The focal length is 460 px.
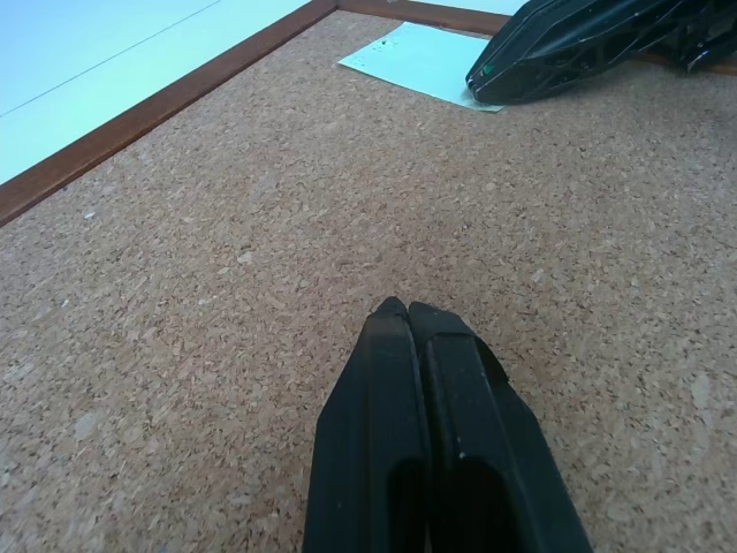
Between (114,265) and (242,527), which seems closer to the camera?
(242,527)

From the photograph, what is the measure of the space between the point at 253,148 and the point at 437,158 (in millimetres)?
63

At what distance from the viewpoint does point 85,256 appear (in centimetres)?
12.9

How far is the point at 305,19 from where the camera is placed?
22.4 centimetres

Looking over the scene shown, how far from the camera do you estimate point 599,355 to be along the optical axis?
0.098m

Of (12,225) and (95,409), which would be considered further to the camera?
(12,225)

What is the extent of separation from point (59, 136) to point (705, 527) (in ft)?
0.796

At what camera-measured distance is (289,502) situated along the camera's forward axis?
0.083 metres

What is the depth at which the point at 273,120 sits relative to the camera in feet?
0.553

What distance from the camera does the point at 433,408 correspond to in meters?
0.066

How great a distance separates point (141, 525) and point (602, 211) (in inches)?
5.21

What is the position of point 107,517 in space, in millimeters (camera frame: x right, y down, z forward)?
(-48, 45, 83)

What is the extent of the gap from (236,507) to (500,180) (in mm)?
111

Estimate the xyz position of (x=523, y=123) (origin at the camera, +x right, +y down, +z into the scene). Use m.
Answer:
(0.054, -0.054, 0.155)

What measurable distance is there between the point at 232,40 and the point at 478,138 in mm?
164

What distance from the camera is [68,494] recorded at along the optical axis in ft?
0.284

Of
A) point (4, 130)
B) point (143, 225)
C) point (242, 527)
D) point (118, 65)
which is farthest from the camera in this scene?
point (118, 65)

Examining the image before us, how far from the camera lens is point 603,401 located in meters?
0.091

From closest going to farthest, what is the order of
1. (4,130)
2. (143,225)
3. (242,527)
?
(242,527), (143,225), (4,130)

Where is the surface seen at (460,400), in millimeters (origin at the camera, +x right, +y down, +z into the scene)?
(14, 18, 66)

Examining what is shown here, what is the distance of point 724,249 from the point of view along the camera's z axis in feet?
0.373

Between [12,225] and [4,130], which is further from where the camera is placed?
[4,130]

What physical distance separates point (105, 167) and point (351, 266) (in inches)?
4.03
